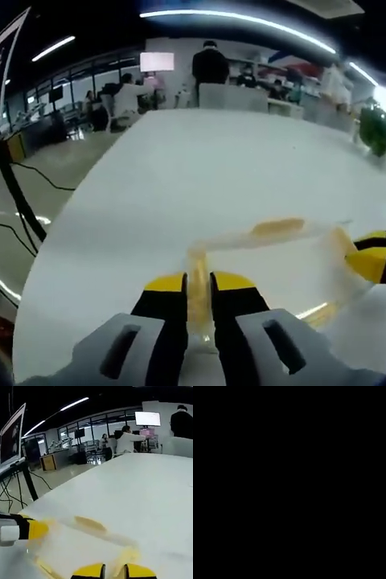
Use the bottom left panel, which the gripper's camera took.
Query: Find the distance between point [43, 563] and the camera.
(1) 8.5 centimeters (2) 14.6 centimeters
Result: 2
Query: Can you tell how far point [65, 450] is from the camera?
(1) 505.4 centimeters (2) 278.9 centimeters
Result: 1
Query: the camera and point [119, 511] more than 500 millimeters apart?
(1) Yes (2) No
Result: 2
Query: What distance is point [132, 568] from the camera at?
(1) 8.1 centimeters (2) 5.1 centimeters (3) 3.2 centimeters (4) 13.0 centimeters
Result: 1
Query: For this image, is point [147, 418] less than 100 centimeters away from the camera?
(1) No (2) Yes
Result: 1
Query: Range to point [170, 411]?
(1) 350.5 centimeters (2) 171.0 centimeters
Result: 1
